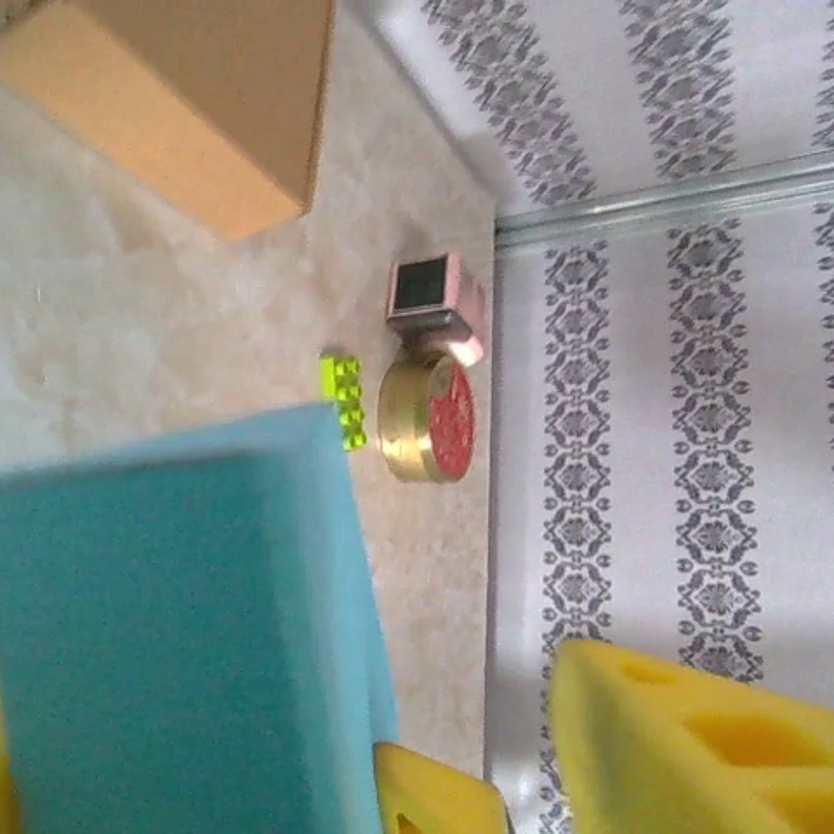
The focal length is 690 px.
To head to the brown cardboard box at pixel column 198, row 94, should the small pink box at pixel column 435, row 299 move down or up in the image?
up
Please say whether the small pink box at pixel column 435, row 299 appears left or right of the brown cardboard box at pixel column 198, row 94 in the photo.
right
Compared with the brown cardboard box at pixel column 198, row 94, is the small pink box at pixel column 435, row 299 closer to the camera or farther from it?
farther
